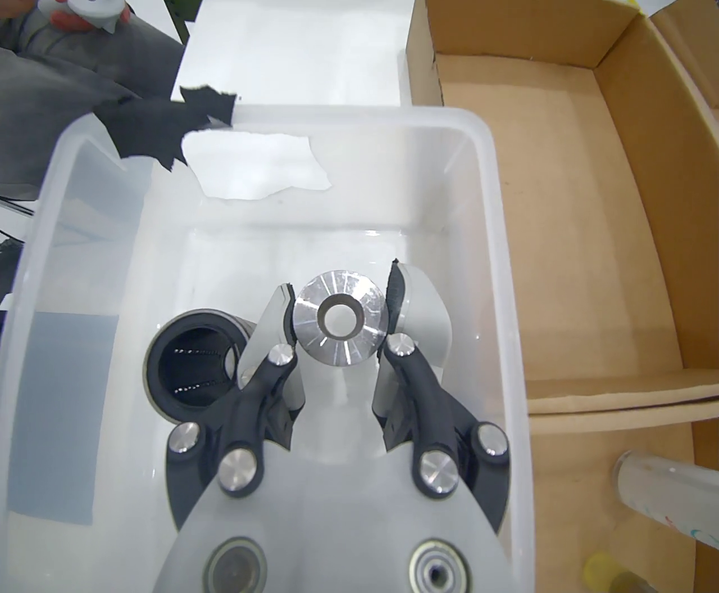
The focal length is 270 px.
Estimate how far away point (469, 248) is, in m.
0.121
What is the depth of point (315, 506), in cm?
5.2
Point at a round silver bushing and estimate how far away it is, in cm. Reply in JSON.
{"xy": [341, 328], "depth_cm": 11.4}
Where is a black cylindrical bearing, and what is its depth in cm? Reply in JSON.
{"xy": [189, 365], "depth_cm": 13.4}
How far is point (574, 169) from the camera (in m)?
0.223
